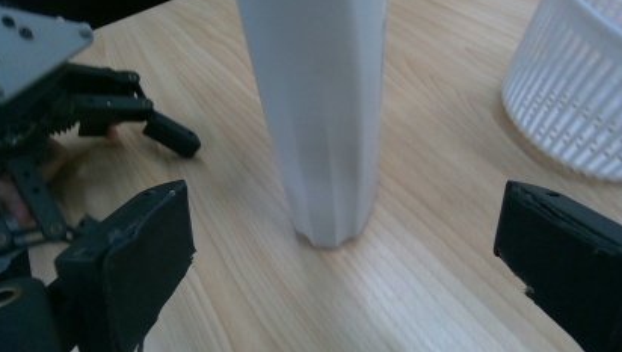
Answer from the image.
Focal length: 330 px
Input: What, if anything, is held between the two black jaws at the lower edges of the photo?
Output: Nothing
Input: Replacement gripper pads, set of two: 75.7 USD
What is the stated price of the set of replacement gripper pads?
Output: 75.7 USD
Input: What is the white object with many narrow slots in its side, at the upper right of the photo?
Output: A basket
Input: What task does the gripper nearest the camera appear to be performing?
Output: Reaching to grasp a tall white object
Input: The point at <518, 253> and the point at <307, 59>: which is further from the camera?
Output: the point at <307, 59>
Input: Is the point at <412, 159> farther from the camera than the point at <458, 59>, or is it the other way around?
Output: the point at <458, 59>
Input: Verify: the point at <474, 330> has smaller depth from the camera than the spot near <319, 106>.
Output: no
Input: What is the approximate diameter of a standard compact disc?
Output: 12 centimetres
